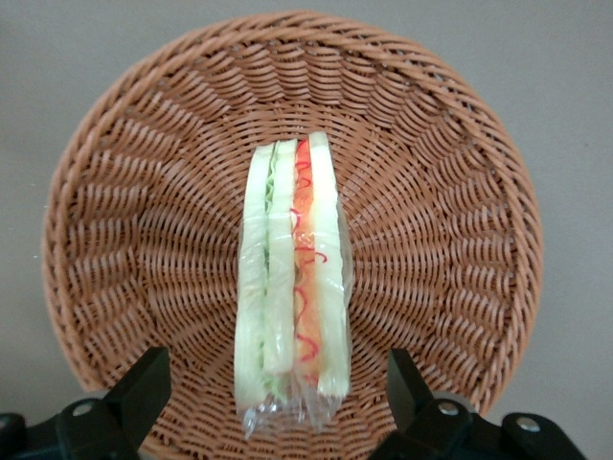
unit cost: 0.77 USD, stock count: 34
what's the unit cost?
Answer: 0.77 USD
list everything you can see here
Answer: A wrapped sandwich, a round wicker basket, a grey surface and two black gripper fingers.
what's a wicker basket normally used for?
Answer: It's normally used for holding or carrying things like food or household items.
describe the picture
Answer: A view from above of a plastic-wrapped sandwich lying in a round woven basket on a grey surface, with black gripper fingers at the bottom edge.
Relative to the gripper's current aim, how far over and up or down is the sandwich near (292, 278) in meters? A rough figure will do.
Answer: Right 0.01 meters and up 0.03 meters.
